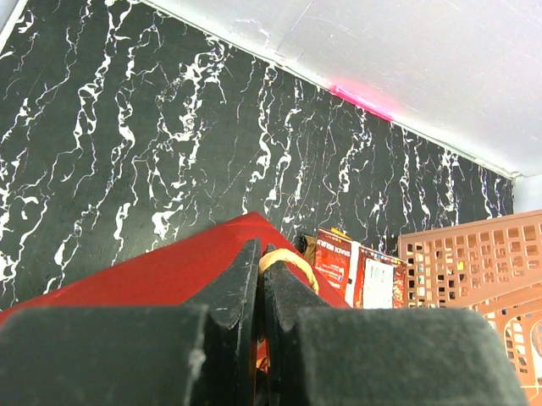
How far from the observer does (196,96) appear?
539 mm

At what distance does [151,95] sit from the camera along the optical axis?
0.506 metres

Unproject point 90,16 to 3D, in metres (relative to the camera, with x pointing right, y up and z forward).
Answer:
(-0.263, 0.285, 0.493)

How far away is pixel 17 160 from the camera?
1.352 ft

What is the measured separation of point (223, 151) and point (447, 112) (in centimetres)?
50.2

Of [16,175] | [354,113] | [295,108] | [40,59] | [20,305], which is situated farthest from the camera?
[354,113]

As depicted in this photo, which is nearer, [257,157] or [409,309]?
[409,309]

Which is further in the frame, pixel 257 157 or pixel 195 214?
pixel 257 157

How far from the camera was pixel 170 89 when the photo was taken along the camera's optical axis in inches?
20.56

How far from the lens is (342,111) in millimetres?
670

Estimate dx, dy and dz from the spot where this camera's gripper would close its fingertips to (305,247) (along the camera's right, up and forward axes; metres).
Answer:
(0.068, -0.050, 0.399)

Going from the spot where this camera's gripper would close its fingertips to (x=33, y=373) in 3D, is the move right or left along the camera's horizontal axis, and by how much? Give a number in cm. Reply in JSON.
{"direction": "left", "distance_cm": 1.9}

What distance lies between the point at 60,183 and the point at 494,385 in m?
0.492

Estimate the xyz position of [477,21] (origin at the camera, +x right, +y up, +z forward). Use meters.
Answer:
(0.330, 0.286, 0.510)

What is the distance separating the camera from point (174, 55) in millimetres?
538

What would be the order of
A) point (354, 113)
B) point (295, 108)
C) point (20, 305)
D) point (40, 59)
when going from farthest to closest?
point (354, 113)
point (295, 108)
point (40, 59)
point (20, 305)

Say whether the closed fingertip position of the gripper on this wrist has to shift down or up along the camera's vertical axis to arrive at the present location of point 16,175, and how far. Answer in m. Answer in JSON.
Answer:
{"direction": "up", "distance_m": 0.056}

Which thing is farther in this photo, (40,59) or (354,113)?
(354,113)

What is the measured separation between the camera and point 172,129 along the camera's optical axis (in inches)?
20.01

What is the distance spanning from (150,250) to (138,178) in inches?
4.08

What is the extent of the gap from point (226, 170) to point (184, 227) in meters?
0.115

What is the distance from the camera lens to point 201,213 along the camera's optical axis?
49.9 cm

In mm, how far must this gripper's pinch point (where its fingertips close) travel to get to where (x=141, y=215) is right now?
355

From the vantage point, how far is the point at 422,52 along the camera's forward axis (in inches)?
22.69

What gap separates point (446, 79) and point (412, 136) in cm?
14.8

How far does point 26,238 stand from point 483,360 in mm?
482

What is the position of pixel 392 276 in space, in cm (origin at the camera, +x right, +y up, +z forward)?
(21.6, -12.0, 55.9)
